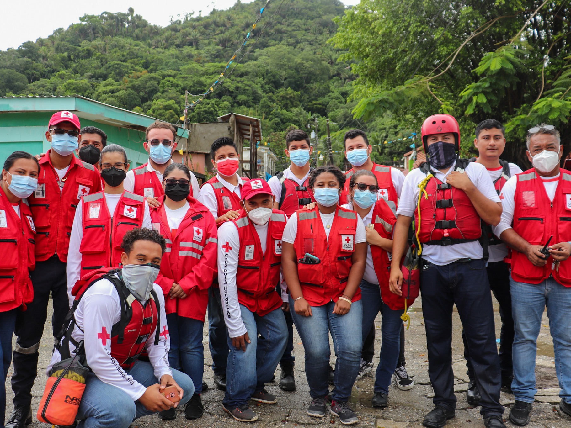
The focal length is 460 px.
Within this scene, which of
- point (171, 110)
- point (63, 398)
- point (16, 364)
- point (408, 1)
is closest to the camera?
point (63, 398)

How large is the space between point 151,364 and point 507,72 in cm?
1038

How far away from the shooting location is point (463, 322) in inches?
143

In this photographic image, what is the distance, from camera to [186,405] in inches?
148

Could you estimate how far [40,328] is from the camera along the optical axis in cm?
360

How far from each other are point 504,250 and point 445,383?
135cm

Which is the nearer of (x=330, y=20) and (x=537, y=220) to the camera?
(x=537, y=220)

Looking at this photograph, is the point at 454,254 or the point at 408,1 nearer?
the point at 454,254

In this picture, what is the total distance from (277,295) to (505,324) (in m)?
2.16

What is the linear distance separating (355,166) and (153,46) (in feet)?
215

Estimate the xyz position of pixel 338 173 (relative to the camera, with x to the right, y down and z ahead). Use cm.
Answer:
(46, -35, 399)

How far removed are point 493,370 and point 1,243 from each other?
374 centimetres

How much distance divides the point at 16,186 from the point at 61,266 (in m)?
0.77

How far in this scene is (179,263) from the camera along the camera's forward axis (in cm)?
384

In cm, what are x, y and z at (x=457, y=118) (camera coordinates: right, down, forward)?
(522, -291, 1406)

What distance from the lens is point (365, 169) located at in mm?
4577

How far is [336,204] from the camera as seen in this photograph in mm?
4093

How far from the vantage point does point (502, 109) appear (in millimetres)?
13704

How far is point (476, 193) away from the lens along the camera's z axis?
3.49 m

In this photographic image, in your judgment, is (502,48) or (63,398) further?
(502,48)

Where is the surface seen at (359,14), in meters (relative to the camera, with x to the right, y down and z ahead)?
(2.89, -7.83, 18.02)

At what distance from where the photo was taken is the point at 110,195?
398 cm

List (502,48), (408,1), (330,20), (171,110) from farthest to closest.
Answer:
(330,20)
(171,110)
(408,1)
(502,48)
